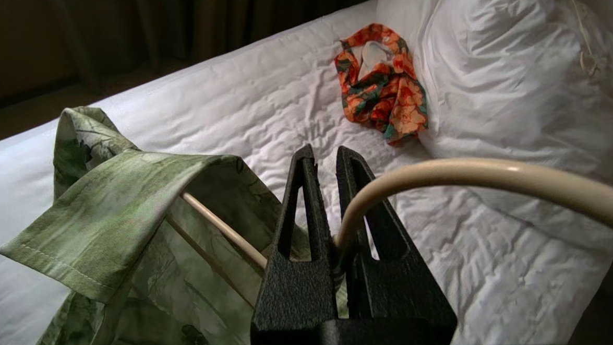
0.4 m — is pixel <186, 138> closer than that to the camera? Nope.
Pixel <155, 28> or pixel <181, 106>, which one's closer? Pixel <181, 106>.
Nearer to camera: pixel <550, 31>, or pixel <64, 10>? Pixel <550, 31>.
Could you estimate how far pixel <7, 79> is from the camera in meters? 1.43 m.
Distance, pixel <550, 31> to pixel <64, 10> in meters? 1.79 m.
